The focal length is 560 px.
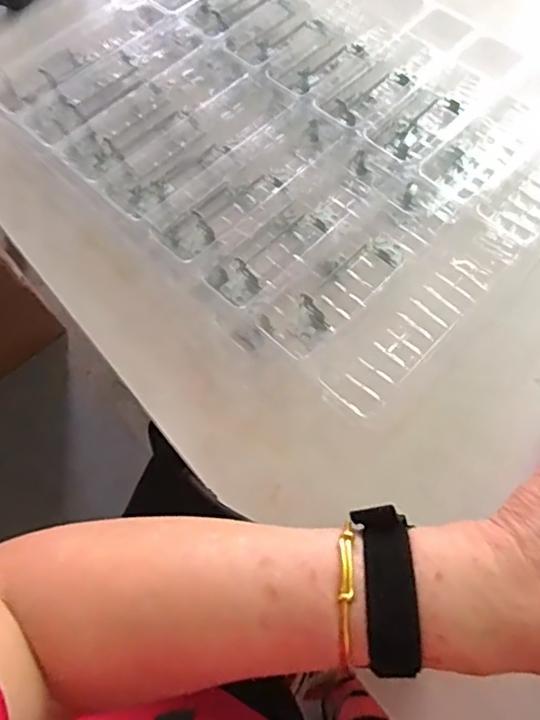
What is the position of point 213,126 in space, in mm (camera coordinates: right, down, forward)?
(-47, -194, 458)

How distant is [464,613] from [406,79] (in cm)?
41.6

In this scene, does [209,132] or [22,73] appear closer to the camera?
[209,132]

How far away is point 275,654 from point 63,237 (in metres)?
0.37

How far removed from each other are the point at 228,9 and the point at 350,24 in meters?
0.12

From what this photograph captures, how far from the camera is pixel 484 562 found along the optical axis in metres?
0.24

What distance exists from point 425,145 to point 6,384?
1165mm

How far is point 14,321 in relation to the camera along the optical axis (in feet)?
4.26

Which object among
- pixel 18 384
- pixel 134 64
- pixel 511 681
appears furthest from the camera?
pixel 18 384

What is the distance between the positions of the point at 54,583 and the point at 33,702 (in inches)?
1.81

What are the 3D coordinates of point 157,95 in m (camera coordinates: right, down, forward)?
(-0.095, -0.226, 0.472)

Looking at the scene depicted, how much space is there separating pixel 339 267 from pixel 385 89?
0.18 meters

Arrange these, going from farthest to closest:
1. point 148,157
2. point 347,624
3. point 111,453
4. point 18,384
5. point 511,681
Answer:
point 18,384
point 111,453
point 148,157
point 511,681
point 347,624

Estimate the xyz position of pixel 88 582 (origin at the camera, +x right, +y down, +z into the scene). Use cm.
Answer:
(-7.9, 9.7, 26.2)

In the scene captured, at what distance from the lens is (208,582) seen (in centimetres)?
25.9

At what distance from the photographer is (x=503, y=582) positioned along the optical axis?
0.776ft

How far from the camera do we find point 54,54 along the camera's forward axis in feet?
1.75

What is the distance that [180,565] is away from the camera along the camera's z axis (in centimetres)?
26.3

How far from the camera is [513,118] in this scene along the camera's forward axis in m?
0.44

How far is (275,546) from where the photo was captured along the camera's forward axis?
0.27 metres

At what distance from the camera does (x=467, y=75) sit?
0.46 meters

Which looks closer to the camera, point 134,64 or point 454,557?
point 454,557

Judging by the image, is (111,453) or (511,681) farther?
(111,453)
